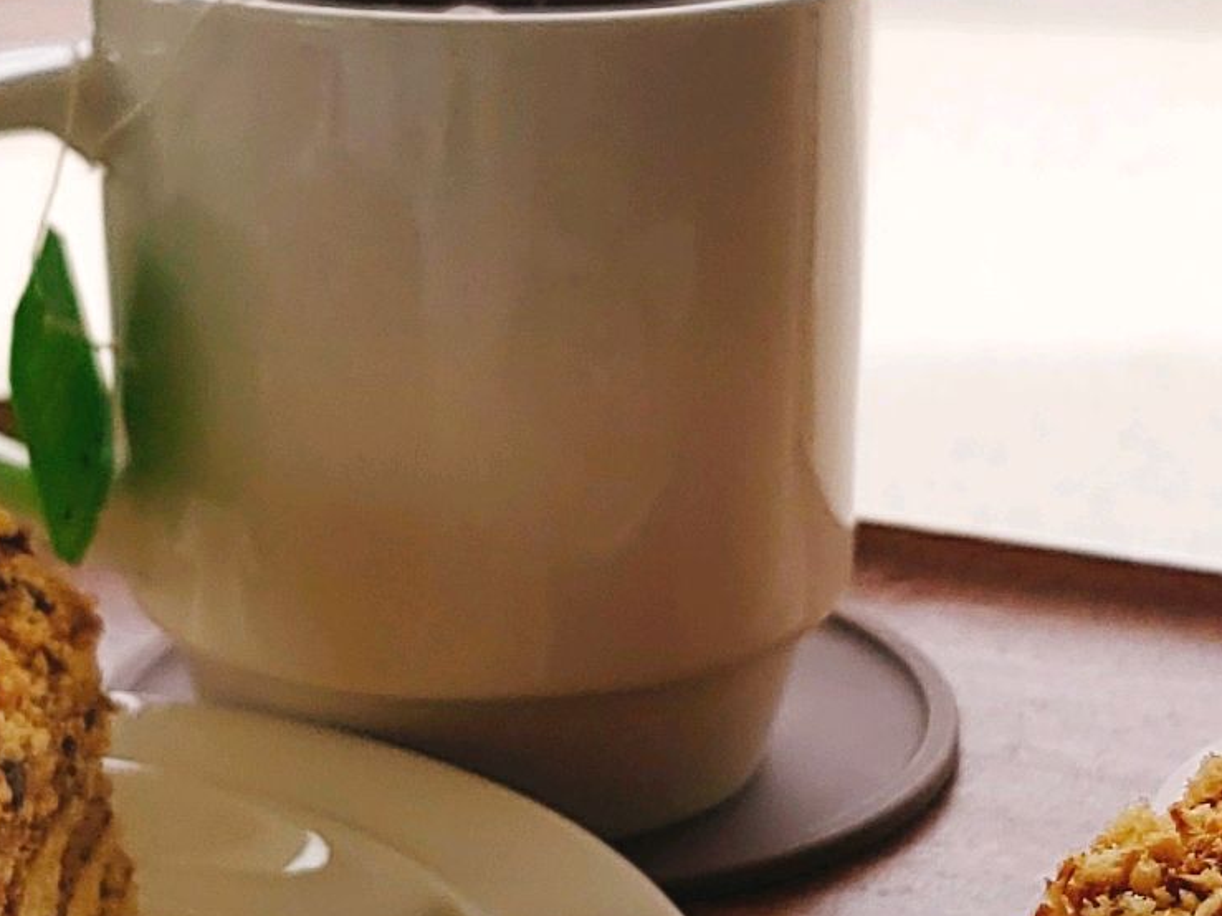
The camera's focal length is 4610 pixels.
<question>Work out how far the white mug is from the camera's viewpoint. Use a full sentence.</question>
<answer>Measured from the camera, the white mug is 46.4 cm away.</answer>
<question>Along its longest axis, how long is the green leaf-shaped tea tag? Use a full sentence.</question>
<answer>The longest measurement of the green leaf-shaped tea tag is around 3.4 cm.</answer>
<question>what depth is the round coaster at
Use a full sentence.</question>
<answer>The depth at the round coaster is 50.9 cm.</answer>
